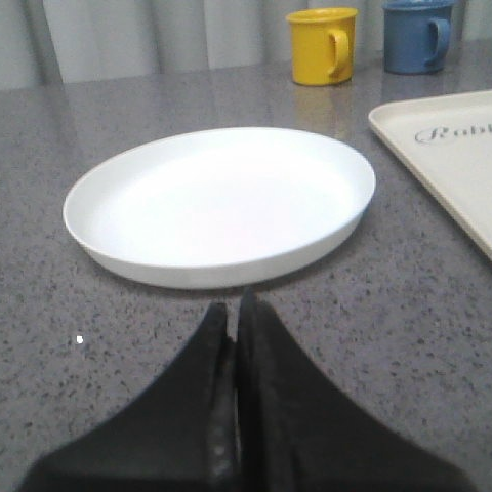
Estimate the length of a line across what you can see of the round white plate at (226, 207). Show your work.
Physical size ≈ 17.0 cm
Edges: (66, 223), (372, 193)
Apparent size = √((372 − 66)² + (223 − 193)²) = 307 px
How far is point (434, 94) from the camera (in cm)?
48.9
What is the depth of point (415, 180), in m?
0.330
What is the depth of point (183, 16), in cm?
66.7
